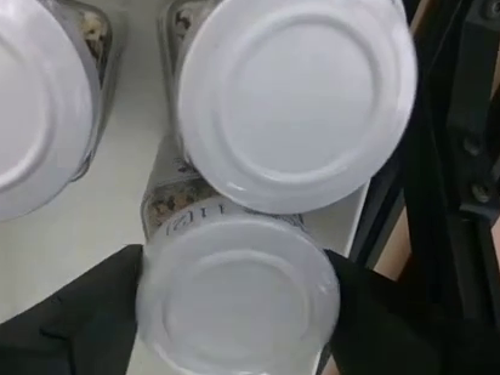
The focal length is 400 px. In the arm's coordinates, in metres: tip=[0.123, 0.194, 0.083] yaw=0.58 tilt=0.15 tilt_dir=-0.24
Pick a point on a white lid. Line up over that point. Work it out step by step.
White lid: pixel (237, 299)
Going straight down, the gripper lands at: (232, 260)
Error right in the picture: about -0.003 m
Error up in the picture: about 0.006 m (as if seen from straight overhead; perspective puts the point's pixel below the landing spot)
Picture right, in the arm's axes = (cos(yaw), sin(yaw)) = (cos(0.58), sin(0.58)) = (0.836, 0.548)
Picture up, in the arm's axes = (-sin(yaw), cos(yaw)) = (-0.548, 0.836)
Move = error right * picture right + error up * picture up = -0.003 * (0.836, 0.548) + 0.006 * (-0.548, 0.836) = (-0.006, 0.003) m
Target = tip + move = (0.123, 0.194) + (-0.006, 0.003) = (0.117, 0.197) m
Distance to move = sqrt((-0.006)^2 + 0.003^2) = 0.007 m
Lined up before the move (within 0.02 m)? 0.007 < 0.02, so yes
